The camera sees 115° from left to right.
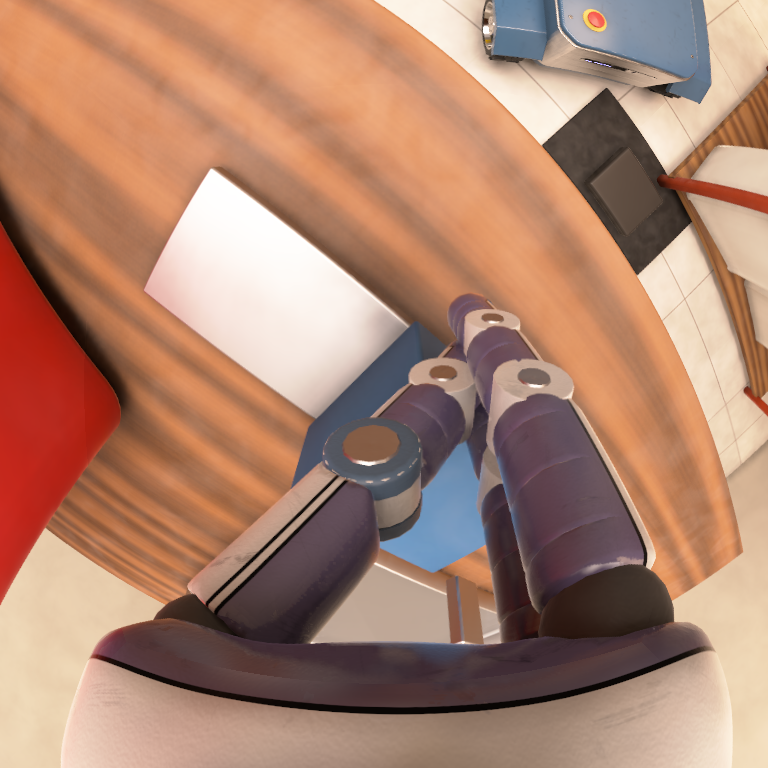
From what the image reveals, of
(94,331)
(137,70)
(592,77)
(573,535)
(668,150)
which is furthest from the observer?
(668,150)

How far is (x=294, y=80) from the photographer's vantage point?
0.435 ft

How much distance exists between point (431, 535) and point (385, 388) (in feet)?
0.271

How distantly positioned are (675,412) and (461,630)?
0.212m

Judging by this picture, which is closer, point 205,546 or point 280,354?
point 280,354

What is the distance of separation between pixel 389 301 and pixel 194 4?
0.194 m

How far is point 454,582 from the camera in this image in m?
0.199

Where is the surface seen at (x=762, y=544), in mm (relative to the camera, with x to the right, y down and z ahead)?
(1678, 712, 982)

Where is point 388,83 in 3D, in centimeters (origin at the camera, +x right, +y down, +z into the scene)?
(0.2, -13.4, 13.4)

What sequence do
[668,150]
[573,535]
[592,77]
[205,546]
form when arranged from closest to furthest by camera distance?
[573,535], [205,546], [592,77], [668,150]

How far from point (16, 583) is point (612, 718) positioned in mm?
2144

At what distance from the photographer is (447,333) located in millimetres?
200

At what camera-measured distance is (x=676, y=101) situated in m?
0.598

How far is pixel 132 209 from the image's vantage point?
0.533 feet

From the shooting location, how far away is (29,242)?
16.6 centimetres

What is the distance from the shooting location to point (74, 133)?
134 millimetres

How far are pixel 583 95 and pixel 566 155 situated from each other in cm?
17.4

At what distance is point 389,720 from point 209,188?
0.630ft

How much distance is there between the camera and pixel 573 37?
401mm

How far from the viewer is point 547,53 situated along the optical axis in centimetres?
50.1

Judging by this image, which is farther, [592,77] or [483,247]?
[592,77]

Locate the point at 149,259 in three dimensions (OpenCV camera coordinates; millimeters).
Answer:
(-131, -70, 178)

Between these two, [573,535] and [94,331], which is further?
[94,331]
